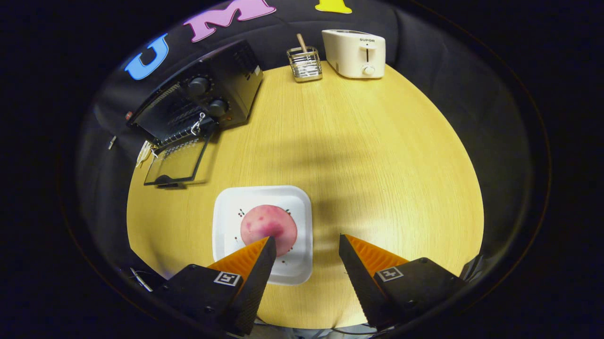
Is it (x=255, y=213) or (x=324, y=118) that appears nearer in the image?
(x=255, y=213)

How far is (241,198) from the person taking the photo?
221 mm

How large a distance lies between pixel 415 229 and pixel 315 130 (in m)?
0.25

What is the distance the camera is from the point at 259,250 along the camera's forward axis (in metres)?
0.11

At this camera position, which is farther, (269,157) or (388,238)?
(269,157)

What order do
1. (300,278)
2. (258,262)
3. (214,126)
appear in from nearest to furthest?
(258,262)
(300,278)
(214,126)

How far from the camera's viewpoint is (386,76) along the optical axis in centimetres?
31.5

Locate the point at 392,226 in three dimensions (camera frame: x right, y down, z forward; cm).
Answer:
(11.9, 8.8, 17.2)

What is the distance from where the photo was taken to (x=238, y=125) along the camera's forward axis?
0.968 feet

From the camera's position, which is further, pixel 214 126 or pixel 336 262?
pixel 214 126

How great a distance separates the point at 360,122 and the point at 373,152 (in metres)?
0.07

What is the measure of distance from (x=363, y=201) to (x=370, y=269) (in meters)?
0.12

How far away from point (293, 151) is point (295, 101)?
149 millimetres

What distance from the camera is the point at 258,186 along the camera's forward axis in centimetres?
22.6

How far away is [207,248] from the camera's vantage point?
0.19 meters

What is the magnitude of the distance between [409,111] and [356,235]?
0.30m

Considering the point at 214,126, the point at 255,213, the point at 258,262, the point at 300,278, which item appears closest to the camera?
the point at 258,262

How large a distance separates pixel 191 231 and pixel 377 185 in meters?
0.35

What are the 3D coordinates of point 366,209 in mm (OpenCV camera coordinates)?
(81, 59, 189)

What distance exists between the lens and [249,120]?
0.29 metres

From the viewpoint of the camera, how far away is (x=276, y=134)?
26.4cm

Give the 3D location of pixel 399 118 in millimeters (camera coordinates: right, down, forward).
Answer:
(186, -121, 243)

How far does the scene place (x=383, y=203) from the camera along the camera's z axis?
188 mm
